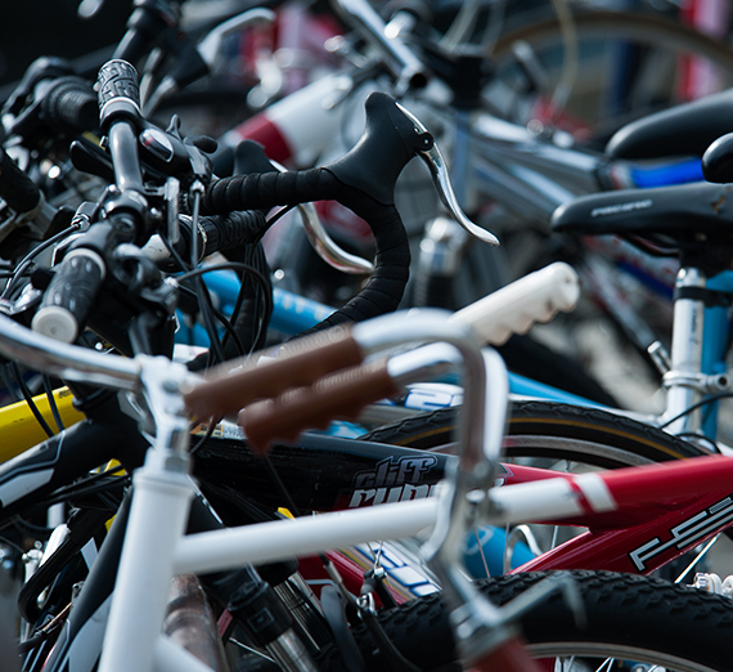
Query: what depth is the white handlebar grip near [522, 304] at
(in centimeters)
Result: 80.5
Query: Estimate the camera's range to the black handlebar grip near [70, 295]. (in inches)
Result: 32.3
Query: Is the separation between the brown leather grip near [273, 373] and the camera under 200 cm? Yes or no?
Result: Yes.
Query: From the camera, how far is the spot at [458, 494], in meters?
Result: 0.778
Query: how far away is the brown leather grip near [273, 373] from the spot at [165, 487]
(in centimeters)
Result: 10.2
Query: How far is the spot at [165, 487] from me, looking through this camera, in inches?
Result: 30.6
